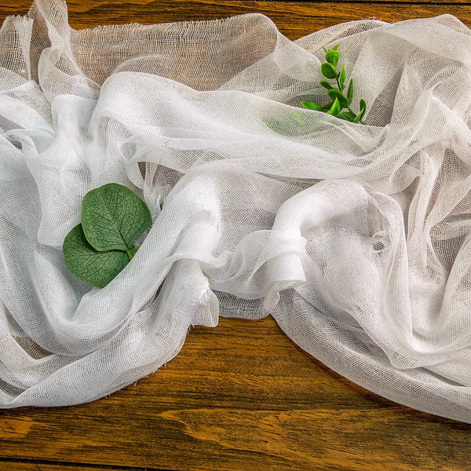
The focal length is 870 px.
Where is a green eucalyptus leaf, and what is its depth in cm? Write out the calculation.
Position in the image: (113, 217)
Edges: (82, 204), (144, 230)
Size in pixels = sqrt((144 - 82)^2 + (230 - 204)^2) = 67 px
Physical size ≈ 6.6 cm
Depth = focal length * physical size / size in pixels = 870 * 6.6 / 67 = 85.7 cm
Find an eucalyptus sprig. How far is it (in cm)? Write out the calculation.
Position in the image: (337, 91)
Edges: (324, 47), (345, 119)
Size in pixels = sqrt((345 - 324)^2 + (119 - 47)^2) = 75 px
Physical size ≈ 7.7 cm
Depth = focal length * physical size / size in pixels = 870 * 7.7 / 75 = 89.3 cm
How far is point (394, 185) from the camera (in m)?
0.86
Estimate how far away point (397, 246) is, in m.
0.83
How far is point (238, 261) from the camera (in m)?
0.84
